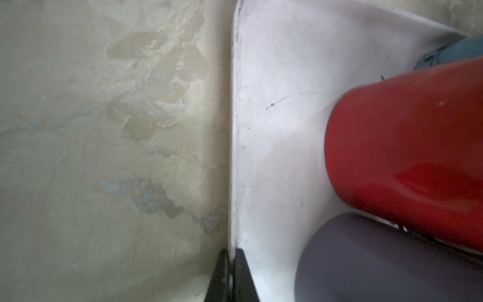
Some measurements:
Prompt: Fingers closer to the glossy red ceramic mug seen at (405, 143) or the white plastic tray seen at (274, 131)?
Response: The white plastic tray

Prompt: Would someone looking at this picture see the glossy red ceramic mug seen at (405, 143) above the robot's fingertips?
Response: Yes

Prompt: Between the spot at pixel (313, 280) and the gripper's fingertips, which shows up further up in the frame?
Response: The gripper's fingertips

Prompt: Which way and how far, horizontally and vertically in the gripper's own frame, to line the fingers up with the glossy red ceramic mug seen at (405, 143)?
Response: Right 8.1 cm, then up 5.4 cm

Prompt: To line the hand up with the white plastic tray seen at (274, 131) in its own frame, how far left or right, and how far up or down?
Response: Right 2.8 cm, then up 4.8 cm

